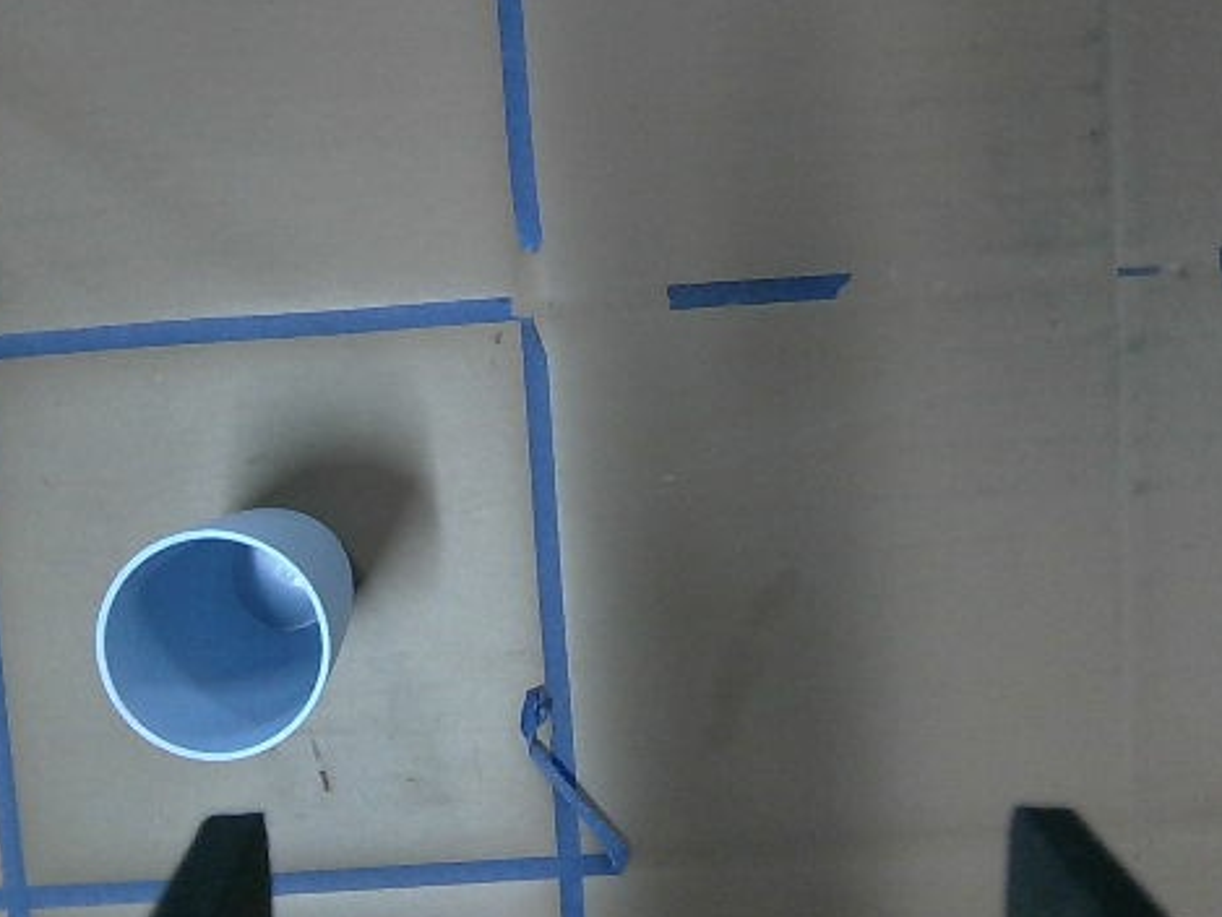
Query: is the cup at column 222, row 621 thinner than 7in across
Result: Yes
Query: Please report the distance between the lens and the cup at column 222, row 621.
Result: 48.8cm
